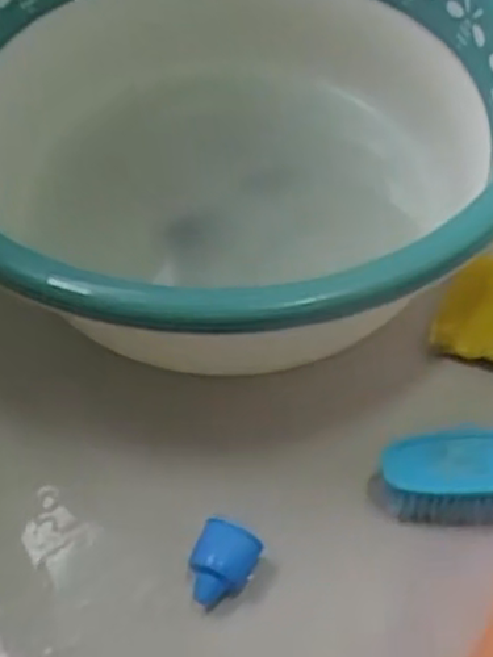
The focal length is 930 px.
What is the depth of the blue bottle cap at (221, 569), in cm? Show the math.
Edge pixels: (240, 526), (200, 606)
Actual size ≈ 4.6 cm
Size in pixels = √((240 - 200)² + (606 - 526)²) = 89 px
Distance from the camera = focal length × actual size / size in pixels = 930 × 4.6 / 89 = 48.1 cm
